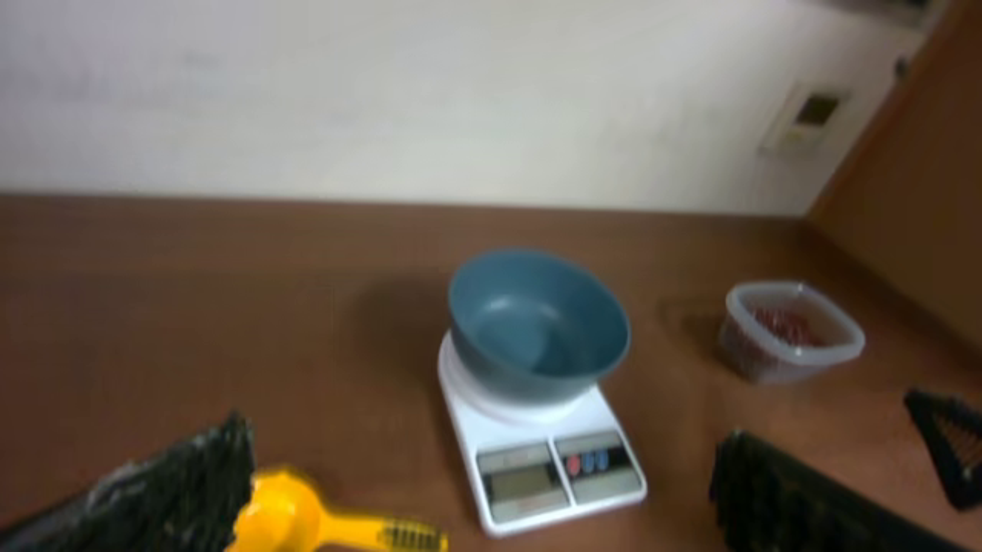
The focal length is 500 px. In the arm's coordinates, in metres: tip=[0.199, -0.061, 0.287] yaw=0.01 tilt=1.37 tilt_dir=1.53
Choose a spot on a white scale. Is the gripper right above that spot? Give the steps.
White scale: at (554, 473)
Spot straight below the gripper: below the image
Error right in the image ≈ 0.118 m
Error up in the image ≈ 0.175 m
Image right, in the arm's axes = (cos(yaw), sin(yaw)) = (cos(0.01), sin(0.01)) = (1.000, 0.010)
Image up, in the arm's axes = (-sin(yaw), cos(yaw)) = (-0.010, 1.000)
Move = error right * image right + error up * image up = 0.118 * (1.000, 0.010) + 0.175 * (-0.010, 1.000) = (0.116, 0.176) m
Goal = tip + move = (0.199, -0.061) + (0.116, 0.176) = (0.315, 0.115) m
Distance to move = sqrt(0.116^2 + 0.176^2) = 0.211 m
Lined up (within 0.02 m)? 0.211 >= 0.02, so no
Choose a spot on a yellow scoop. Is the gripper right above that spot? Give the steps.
Yellow scoop: at (284, 523)
Spot straight below the gripper: below the image
Error right in the image ≈ -0.084 m
Error up in the image ≈ 0.114 m
Image right, in the arm's axes = (cos(yaw), sin(yaw)) = (cos(0.01), sin(0.01)) = (1.000, 0.010)
Image up, in the arm's axes = (-sin(yaw), cos(yaw)) = (-0.010, 1.000)
Move = error right * image right + error up * image up = -0.084 * (1.000, 0.010) + 0.114 * (-0.010, 1.000) = (-0.085, 0.113) m
Goal = tip + move = (0.199, -0.061) + (-0.085, 0.113) = (0.114, 0.052) m
Distance to move = sqrt((-0.085)^2 + 0.113^2) = 0.141 m
Lined up (within 0.02 m)? 0.141 >= 0.02, so no
